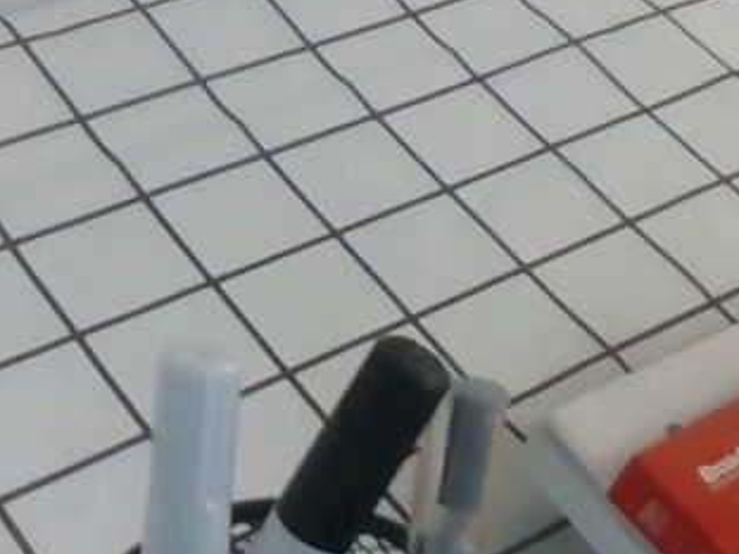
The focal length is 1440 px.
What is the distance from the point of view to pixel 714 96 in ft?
1.798

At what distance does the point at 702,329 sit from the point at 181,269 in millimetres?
163

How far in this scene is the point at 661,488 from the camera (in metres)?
0.353

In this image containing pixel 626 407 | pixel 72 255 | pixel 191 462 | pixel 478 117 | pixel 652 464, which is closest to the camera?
pixel 191 462

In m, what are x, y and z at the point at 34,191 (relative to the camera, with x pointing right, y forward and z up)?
(-0.104, 0.441, 0.027)

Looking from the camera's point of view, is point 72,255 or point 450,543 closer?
point 450,543

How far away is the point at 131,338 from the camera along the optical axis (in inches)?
16.11

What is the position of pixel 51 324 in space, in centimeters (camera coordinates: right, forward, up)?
(-9.1, 40.6, -1.3)

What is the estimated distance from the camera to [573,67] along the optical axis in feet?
1.775

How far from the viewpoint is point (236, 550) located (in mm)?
263

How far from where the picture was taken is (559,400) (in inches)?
16.91

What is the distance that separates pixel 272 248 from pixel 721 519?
163mm

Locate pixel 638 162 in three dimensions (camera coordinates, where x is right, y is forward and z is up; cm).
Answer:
(9.1, 51.3, 3.9)

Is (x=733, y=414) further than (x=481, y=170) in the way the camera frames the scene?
No

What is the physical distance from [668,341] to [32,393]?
196 millimetres

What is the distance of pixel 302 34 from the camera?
0.521 m

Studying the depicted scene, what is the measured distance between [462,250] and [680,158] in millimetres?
100

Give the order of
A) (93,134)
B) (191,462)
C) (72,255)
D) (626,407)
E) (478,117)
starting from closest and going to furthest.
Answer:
(191,462)
(626,407)
(72,255)
(93,134)
(478,117)

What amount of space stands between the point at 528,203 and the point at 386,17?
0.099 meters

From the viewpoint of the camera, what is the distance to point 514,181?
0.492 meters

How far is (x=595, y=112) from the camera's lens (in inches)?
20.73

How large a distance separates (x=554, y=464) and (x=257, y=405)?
8.3cm
